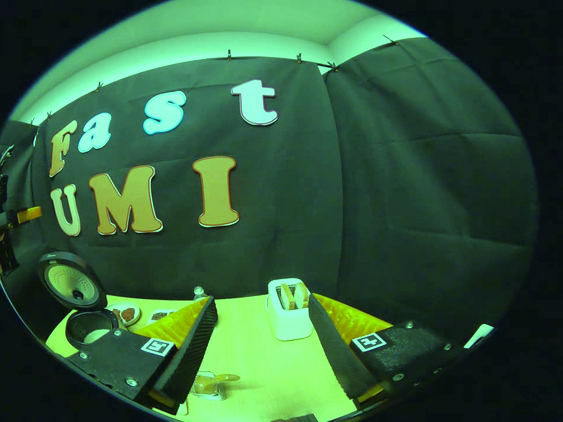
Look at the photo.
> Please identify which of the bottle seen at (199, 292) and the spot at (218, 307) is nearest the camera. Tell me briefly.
That would be the bottle seen at (199, 292).
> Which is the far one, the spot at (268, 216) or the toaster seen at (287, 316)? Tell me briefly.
The spot at (268, 216) is more distant.
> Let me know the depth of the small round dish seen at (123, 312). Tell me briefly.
48.0 cm from the camera.
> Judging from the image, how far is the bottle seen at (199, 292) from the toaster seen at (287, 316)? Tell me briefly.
Straight line: 30.1 cm.
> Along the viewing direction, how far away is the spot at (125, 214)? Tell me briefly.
Depth: 60.3 cm.
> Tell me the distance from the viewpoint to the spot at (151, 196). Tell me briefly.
About 63.6 cm.
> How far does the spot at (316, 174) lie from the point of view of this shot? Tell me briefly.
The camera is 84.2 cm from the spot at (316, 174).
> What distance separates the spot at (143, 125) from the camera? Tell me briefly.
The spot at (143, 125) sits about 56.8 cm away.
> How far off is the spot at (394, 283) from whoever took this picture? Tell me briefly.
63.1 cm or so.
